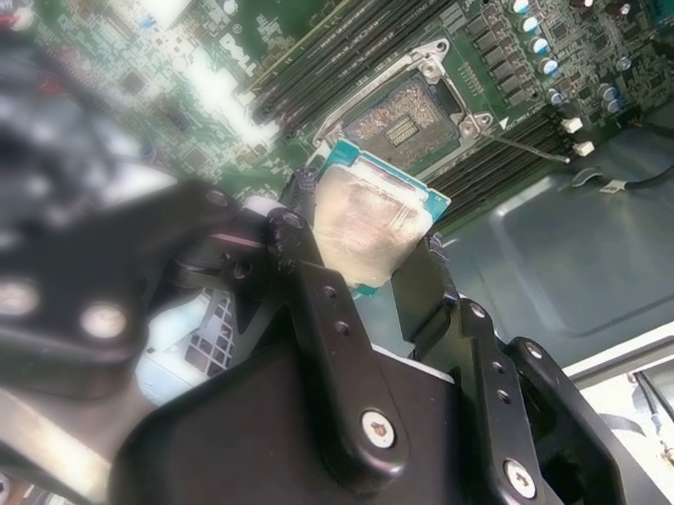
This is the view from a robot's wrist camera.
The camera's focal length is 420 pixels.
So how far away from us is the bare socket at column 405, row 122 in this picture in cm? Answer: About 27.1 cm
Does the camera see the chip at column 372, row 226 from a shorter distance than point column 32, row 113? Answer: Yes
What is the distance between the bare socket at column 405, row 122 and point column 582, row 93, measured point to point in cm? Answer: About 11.1 cm
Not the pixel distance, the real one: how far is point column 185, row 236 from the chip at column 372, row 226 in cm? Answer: About 6.9 cm
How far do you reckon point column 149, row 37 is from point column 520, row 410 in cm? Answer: About 27.0 cm
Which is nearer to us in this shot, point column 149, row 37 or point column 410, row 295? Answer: Point column 410, row 295
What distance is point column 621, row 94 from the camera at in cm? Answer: About 26.1 cm
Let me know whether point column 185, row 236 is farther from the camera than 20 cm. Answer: No
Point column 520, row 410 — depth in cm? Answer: About 8.3 cm
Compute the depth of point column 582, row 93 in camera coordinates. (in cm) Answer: About 25.9 cm
